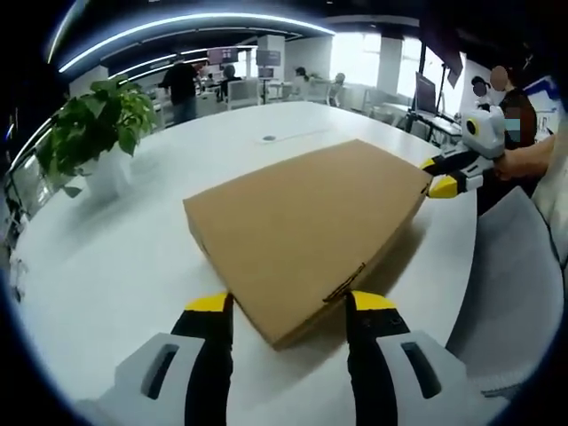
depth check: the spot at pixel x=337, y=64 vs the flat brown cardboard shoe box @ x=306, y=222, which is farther spot at pixel x=337, y=64
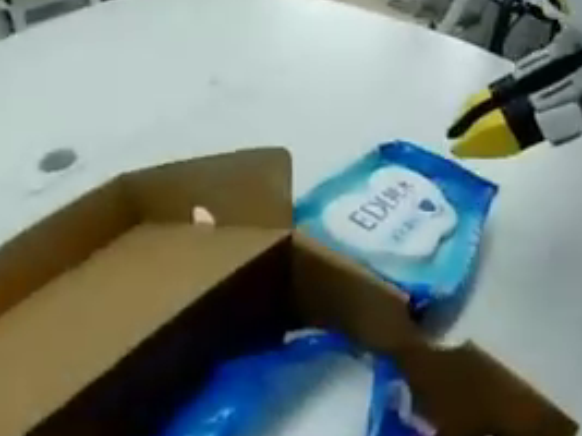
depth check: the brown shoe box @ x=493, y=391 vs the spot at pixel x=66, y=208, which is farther spot at pixel x=66, y=208
